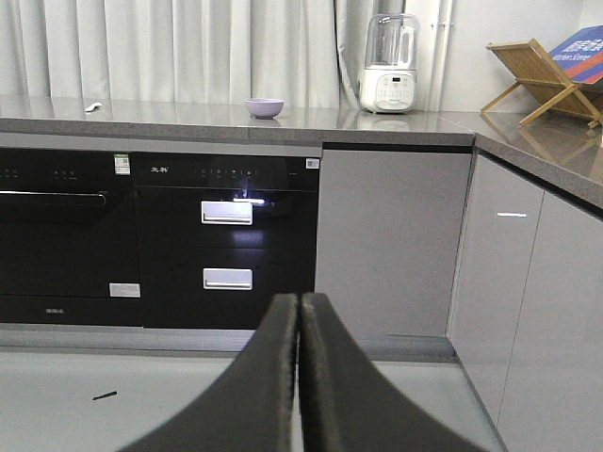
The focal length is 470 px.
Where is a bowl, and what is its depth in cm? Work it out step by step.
Position in the image: (262, 107)
Endpoints: (248, 108), (282, 108)
Span in the image = 282 - 248 = 34 px
Physical span ≈ 11.3 cm
Depth = focal length × physical span / span in the image = 470 × 11.3 / 34 = 156.2 cm
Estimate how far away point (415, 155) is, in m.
1.439
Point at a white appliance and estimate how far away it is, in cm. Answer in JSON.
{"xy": [388, 77], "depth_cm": 176.9}
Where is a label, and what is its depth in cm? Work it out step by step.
Position in the image: (118, 289)
Endpoints: (109, 290), (139, 290)
Span in the image = 139 - 109 = 30 px
Physical span ≈ 10.1 cm
Depth = focal length × physical span / span in the image = 470 × 10.1 / 30 = 158.2 cm
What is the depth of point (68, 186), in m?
1.480
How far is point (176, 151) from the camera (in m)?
1.443
